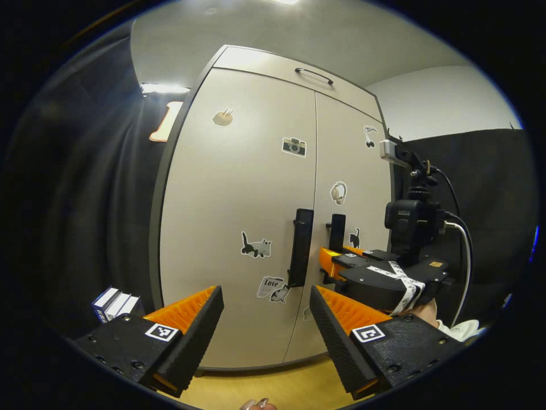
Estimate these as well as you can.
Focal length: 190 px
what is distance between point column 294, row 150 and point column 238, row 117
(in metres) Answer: 0.122 meters
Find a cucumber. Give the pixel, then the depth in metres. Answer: Not in this picture
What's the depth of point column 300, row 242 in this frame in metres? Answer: 0.273 meters
